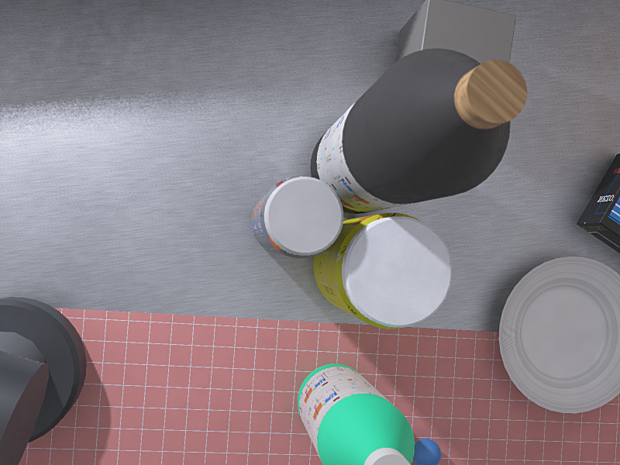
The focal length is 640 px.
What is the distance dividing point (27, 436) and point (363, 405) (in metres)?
0.237

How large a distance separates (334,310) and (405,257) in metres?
0.151

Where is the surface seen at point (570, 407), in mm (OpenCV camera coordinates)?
(250, 167, 615)

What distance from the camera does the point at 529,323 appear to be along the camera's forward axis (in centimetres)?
62.7

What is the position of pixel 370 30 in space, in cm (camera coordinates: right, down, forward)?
(5.8, -19.3, 61.4)

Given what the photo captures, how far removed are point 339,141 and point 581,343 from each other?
35.1 cm

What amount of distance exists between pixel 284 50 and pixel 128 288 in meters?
0.263

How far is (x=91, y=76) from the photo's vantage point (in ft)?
1.890

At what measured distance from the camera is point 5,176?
56.5 cm

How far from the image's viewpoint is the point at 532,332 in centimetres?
62.7

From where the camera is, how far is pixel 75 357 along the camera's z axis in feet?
1.766

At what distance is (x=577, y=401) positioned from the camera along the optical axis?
61.9cm

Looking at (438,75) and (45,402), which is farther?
(45,402)

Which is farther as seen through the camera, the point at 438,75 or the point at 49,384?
the point at 49,384

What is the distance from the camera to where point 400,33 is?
0.613m

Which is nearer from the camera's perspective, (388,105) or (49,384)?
(388,105)

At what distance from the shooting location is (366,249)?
46.7cm
